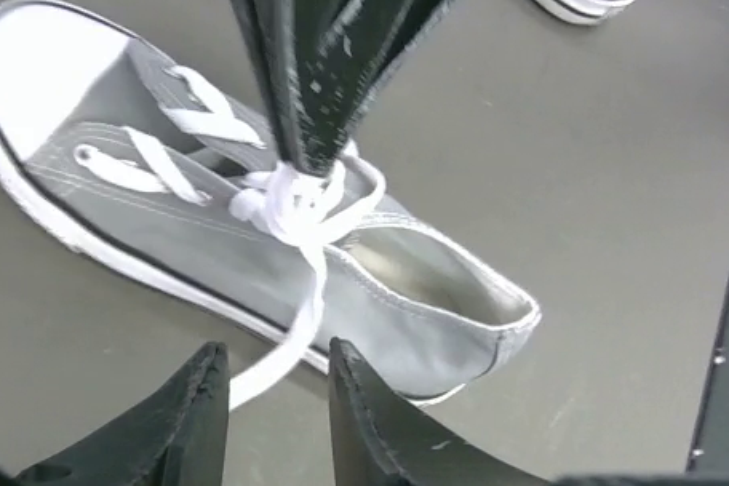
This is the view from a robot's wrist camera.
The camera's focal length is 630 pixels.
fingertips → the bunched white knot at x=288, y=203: 8 cm
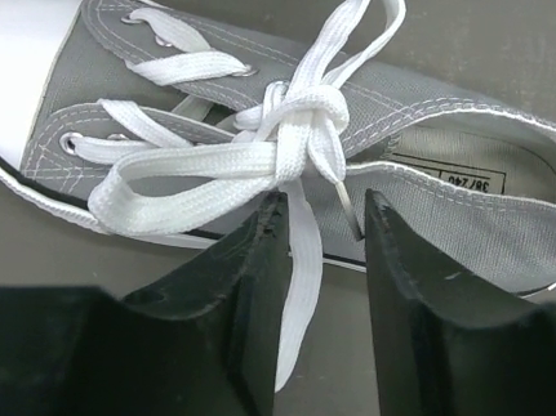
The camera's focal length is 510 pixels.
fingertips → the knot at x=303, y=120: 3 cm
